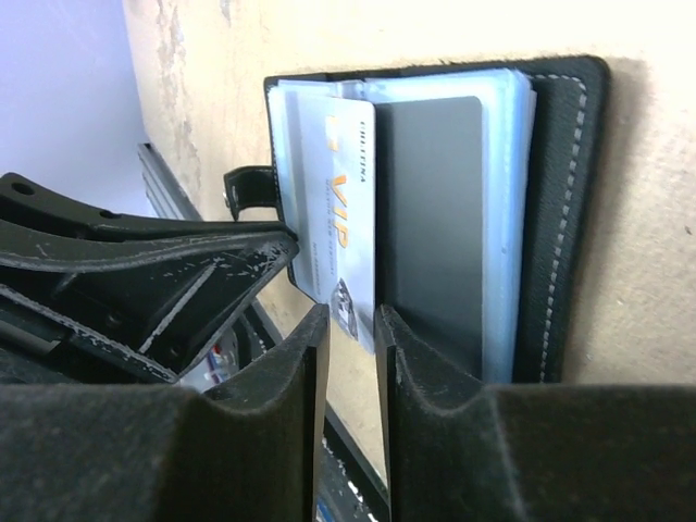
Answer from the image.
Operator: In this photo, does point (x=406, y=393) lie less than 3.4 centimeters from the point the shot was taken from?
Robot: No
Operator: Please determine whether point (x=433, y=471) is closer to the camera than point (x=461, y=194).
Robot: Yes
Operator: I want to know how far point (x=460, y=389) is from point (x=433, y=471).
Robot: 2.0 centimeters
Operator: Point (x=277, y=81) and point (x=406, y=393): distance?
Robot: 15.3 centimeters
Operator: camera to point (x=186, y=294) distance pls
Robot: 18.0 centimeters
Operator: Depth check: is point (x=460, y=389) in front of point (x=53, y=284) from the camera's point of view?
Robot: Yes
